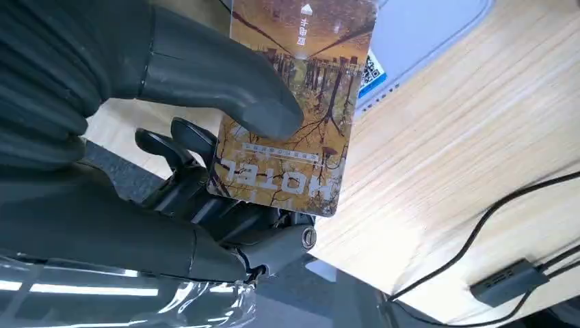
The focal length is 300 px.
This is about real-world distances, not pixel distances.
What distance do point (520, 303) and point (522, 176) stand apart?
24.0 cm

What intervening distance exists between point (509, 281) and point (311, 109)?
0.346 metres

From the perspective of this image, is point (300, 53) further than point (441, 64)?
No

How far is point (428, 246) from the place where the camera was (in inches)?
11.45

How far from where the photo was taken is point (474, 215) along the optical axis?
268mm

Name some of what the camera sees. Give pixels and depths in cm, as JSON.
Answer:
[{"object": "hotel key card", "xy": [317, 102], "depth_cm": 11.9}]

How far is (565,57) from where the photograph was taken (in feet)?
0.599

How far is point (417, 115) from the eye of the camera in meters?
0.197

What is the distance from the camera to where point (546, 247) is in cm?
31.4

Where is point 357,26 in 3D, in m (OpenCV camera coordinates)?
(0.027, -0.057, 0.120)

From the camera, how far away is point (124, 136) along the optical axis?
0.198 m

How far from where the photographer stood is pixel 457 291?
0.354 meters

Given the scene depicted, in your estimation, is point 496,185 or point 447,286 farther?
point 447,286

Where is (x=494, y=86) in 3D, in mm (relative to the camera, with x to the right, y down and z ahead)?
(132, -52, 190)

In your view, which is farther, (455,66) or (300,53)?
(455,66)

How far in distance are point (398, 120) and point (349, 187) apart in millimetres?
64

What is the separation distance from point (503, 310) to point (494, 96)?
0.357 metres

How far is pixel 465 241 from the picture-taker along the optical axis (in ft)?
0.953
